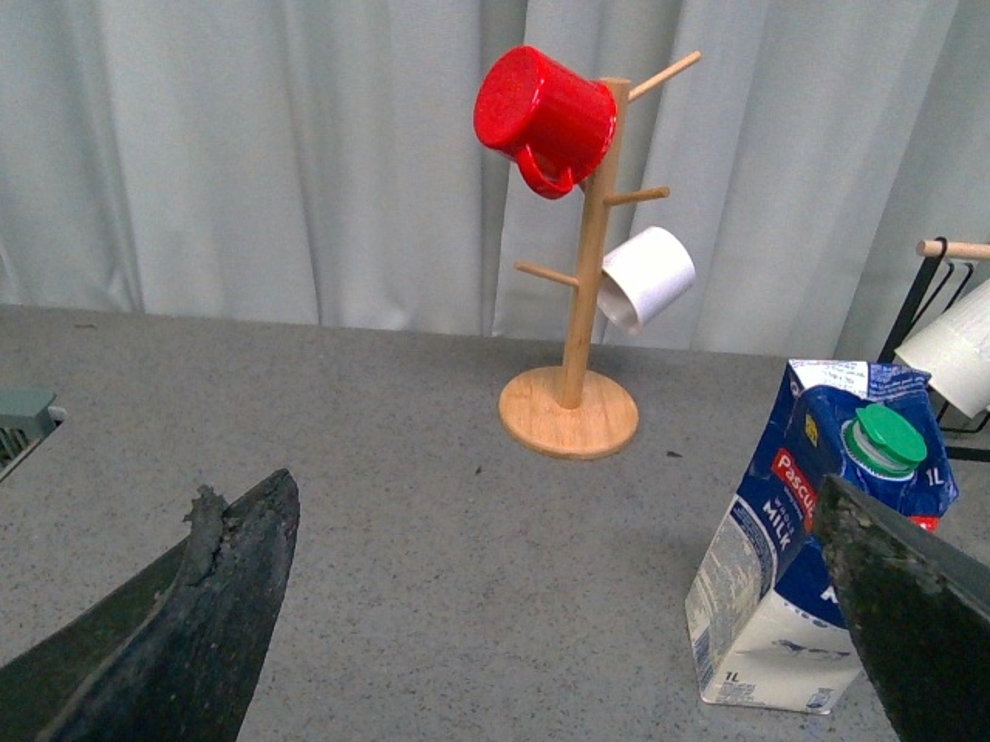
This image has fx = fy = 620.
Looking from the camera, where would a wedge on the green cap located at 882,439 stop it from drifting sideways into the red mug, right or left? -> left
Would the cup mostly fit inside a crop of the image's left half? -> no
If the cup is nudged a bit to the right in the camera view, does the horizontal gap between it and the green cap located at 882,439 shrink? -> yes
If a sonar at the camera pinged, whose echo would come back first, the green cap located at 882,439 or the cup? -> the green cap
